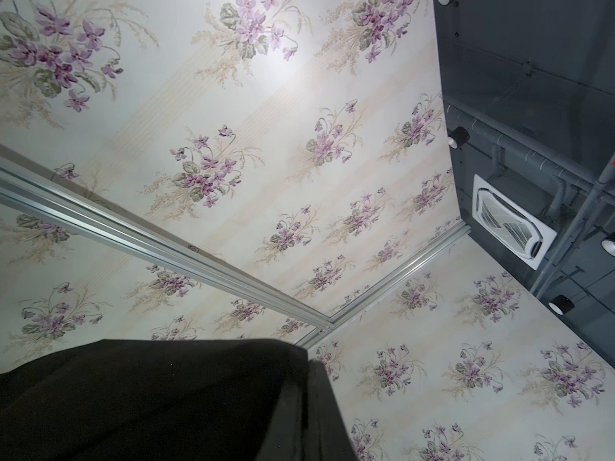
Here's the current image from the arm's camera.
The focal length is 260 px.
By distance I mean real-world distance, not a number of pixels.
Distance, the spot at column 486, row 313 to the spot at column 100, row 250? 936 millimetres
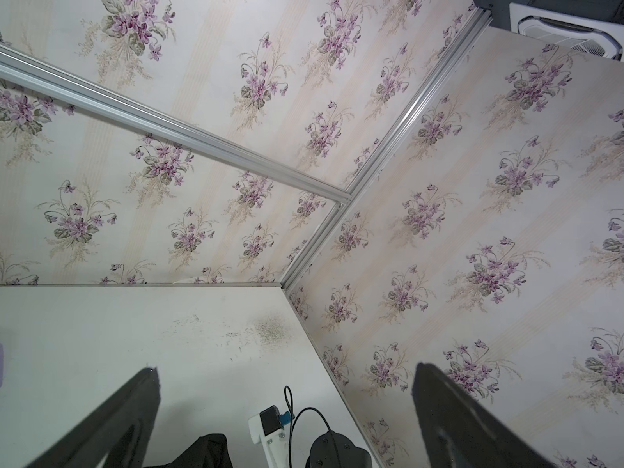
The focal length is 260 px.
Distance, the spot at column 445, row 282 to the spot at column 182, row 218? 685 millimetres
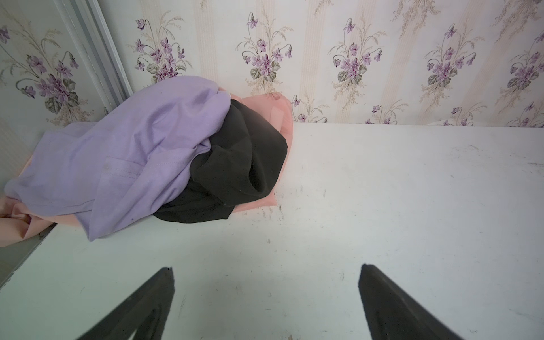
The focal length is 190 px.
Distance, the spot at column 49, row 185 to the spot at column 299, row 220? 322 millimetres
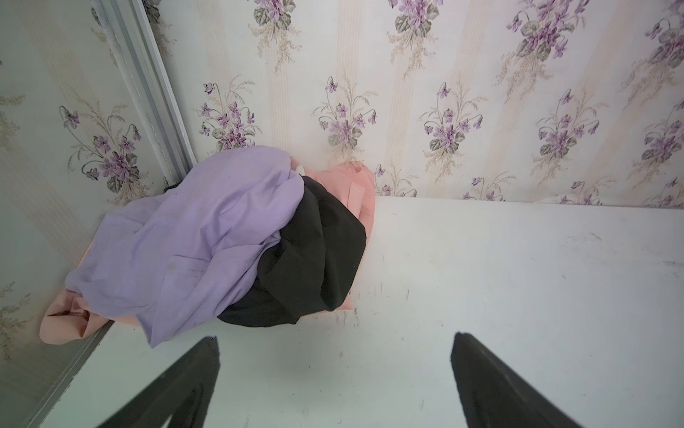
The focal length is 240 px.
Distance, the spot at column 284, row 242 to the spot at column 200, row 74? 359 millimetres
